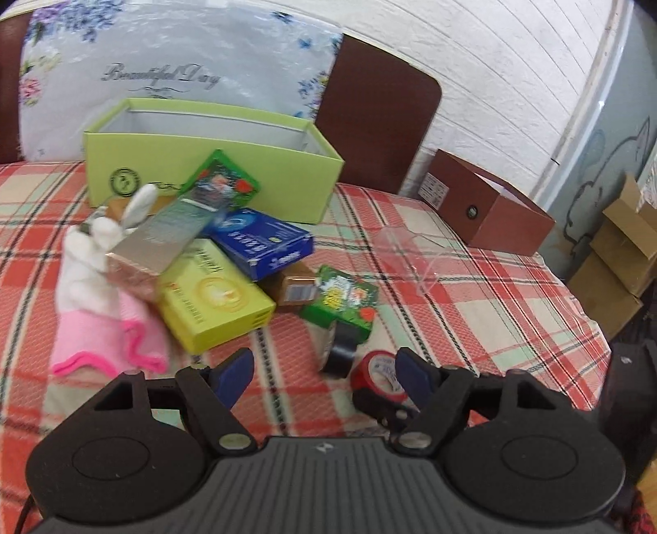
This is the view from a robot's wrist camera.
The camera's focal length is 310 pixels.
Operator: What is the maximum extent of the black tape at (338, 355)?
Options: 41 millimetres | 21 millimetres | 81 millimetres | 10 millimetres
Robot: 41 millimetres
Operator: Do you think the brown box at (489, 214) or the lime-green cardboard box at (149, 139) is closer to the camera?
Options: the brown box | the lime-green cardboard box
Robot: the lime-green cardboard box
Operator: Tell me the width of the black tape at (338, 355) in the real world. Roughly is fine.
Robot: 23 millimetres
Operator: Identify whichever of the green box at (348, 299) and the black tape at (338, 355) lies farther from the camera.
Options: the green box | the black tape
Robot: the green box
